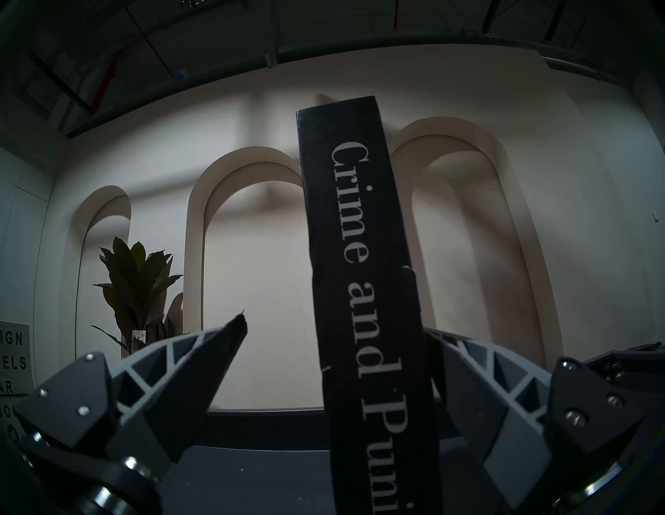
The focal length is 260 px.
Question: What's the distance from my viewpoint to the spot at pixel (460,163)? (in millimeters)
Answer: approx. 1649 mm

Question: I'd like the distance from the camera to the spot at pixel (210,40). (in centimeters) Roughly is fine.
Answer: approx. 282 cm

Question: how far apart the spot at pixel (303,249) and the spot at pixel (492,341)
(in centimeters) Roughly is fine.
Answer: approx. 125 cm

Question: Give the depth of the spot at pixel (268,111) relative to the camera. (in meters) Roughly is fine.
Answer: approx. 1.72 m

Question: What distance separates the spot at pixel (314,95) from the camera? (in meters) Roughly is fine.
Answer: approx. 1.70 m

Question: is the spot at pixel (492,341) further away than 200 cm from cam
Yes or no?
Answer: no

